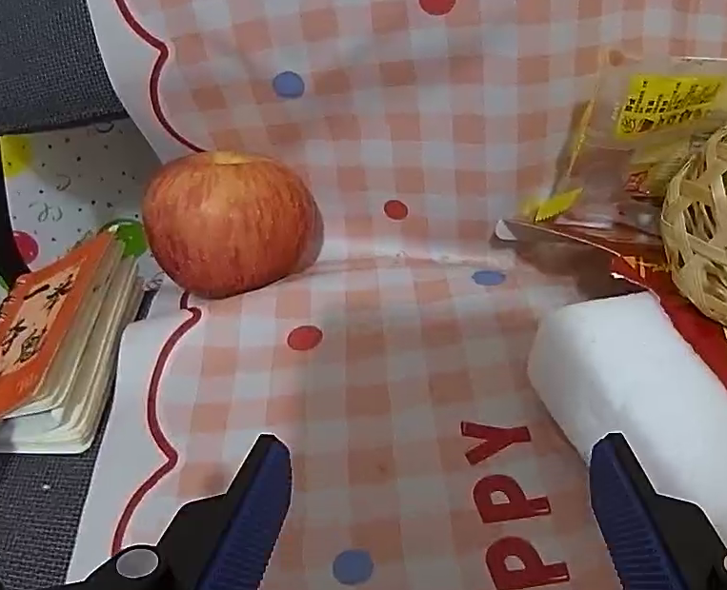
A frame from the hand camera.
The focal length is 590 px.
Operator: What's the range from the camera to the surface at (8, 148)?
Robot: 40.1 cm
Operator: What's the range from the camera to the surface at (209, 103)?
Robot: 26.6 cm
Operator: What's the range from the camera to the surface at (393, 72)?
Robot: 25.0 cm
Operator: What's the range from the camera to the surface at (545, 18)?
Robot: 22.6 cm
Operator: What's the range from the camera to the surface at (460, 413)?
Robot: 20.0 cm
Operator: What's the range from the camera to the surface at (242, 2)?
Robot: 22.9 cm
